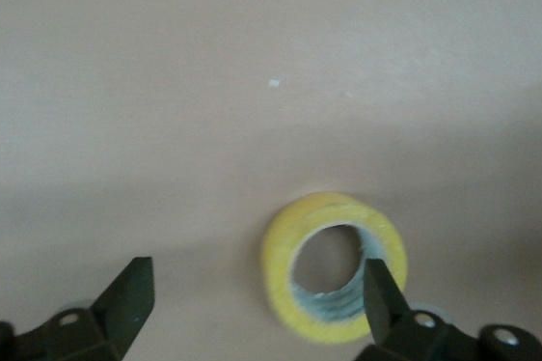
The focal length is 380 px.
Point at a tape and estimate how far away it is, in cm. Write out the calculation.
Location: (331, 317)
Endpoints: (284, 323), (373, 209)
Size in the image = √((373 − 284)² + (323 − 209)²) = 145 px
Real size ≈ 11.3 cm
Distance from the camera = focal length × real size / size in the image = 380 × 11.3 / 145 = 29.6 cm
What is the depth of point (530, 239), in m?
0.363
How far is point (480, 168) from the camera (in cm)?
35.3
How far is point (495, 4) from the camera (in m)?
0.352
